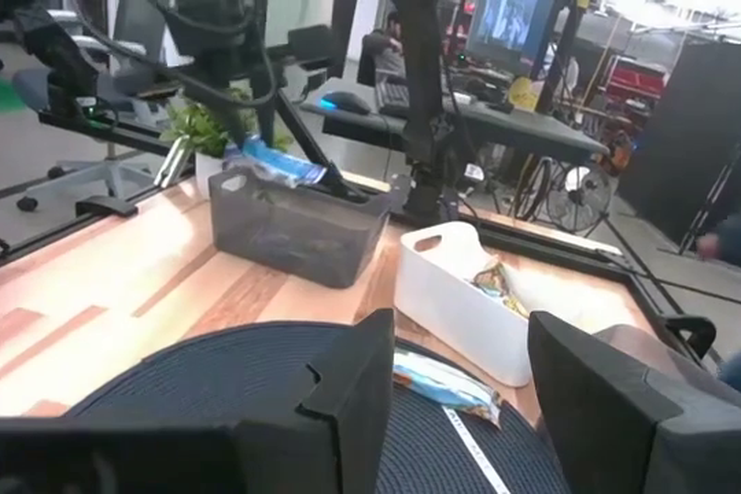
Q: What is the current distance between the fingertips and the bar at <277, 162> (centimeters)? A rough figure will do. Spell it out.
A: thirty-seven centimetres
